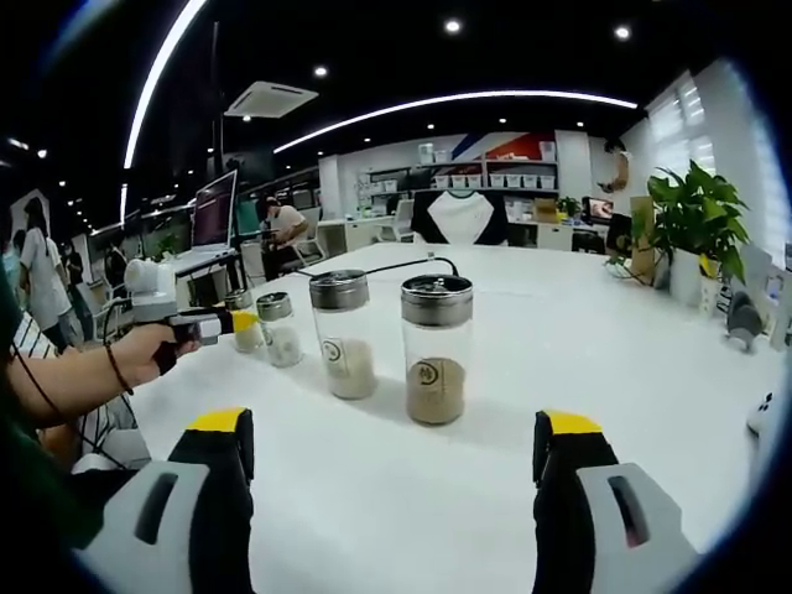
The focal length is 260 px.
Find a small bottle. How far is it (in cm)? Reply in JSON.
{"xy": [339, 291], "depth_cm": 21.3}
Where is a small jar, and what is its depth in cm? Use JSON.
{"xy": [436, 300], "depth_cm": 16.9}
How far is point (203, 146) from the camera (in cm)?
303.4
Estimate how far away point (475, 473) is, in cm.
15.3
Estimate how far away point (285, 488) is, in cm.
14.5
